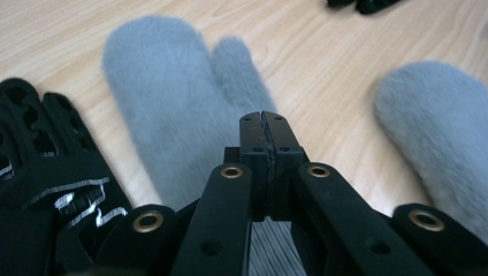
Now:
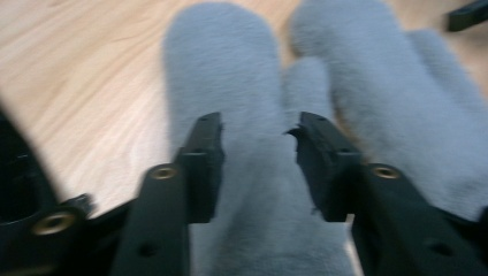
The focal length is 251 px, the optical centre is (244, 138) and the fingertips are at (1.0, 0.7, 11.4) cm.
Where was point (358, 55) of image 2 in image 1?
[461, 149]
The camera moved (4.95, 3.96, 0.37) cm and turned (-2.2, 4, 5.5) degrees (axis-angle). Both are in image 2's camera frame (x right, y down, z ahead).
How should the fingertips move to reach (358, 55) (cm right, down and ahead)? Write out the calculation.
Match in image 1: (461, 149)
Lens distortion: small
Corrected for the turn = (461, 149) rotated by (2.2, -4, -5.5) degrees = (432, 120)
Disparity in x = 432 - 358 = 74 px
Pixels from centre = 432 - 244 = 188 px
Depth = (focal length * move right - pixels from centre * move ahead) / disparity = (251 * 4.95 - 188 * 0.37) / 74 = (1242.45 - 69.56) / 74 = 1172.89 / 74 = 15.8 cm
Right of the camera = (x - centre x) * depth / focal length = (358 - 244) * 15.8 / 251 = 7.2 cm
Down from the camera = (y - centre y) * depth / focal length = (55 - 138) * 15.8 / 251 = -5.2 cm
Offset = (right, down, depth) - fingertips = (7.2, -5.2, 15.8) - (1.0, 0.7, 11.4) = (6.2, -5.9, 4.4) cm
Between the fingers? no
